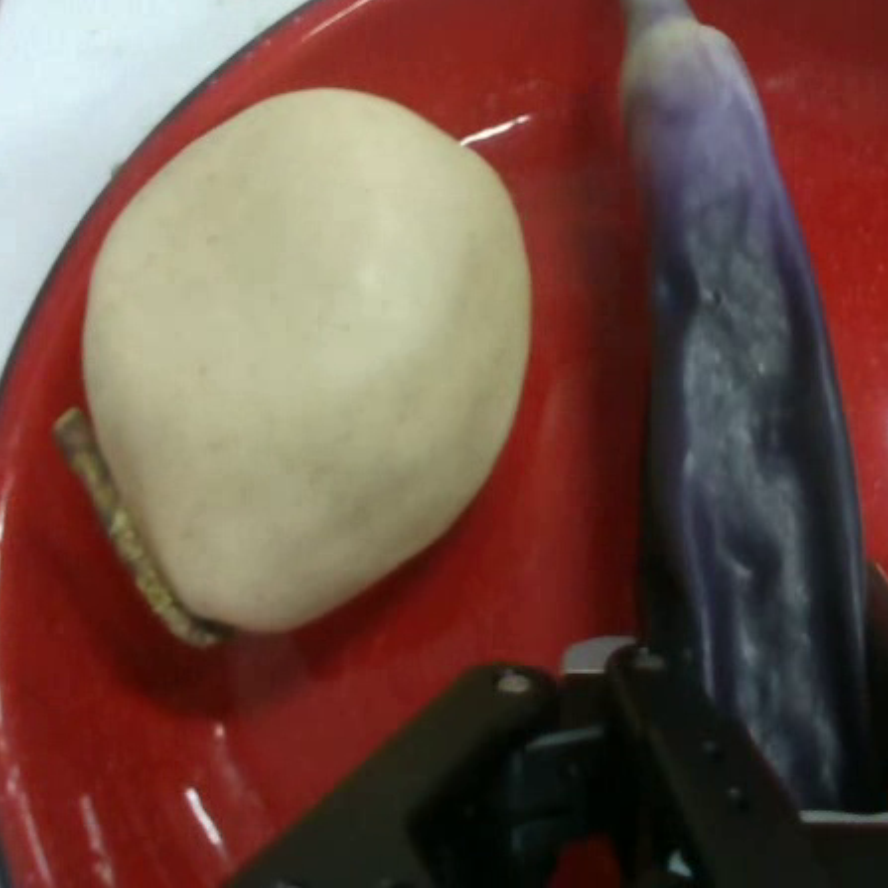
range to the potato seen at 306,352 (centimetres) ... 17.9
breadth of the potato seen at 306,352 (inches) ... 3.3
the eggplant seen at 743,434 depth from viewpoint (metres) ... 0.175
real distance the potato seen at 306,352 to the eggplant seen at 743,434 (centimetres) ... 6.6
